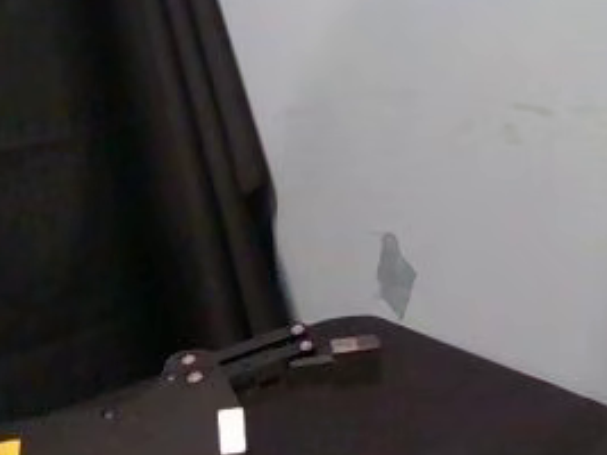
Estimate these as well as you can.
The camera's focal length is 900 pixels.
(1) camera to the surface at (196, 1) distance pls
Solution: The surface at (196, 1) sits about 86.5 cm away.
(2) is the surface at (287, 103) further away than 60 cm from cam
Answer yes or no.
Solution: yes
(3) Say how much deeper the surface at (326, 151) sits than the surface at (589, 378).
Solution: 24.0 cm.
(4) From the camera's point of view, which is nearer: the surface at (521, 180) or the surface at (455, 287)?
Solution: The surface at (521, 180), it seems.
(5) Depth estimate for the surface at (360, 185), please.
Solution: The camera is 75.8 cm from the surface at (360, 185).
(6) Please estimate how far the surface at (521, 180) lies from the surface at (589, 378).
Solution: Somewhere around 13.5 cm.
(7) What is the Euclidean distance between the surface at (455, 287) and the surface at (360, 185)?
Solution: ~13.6 cm
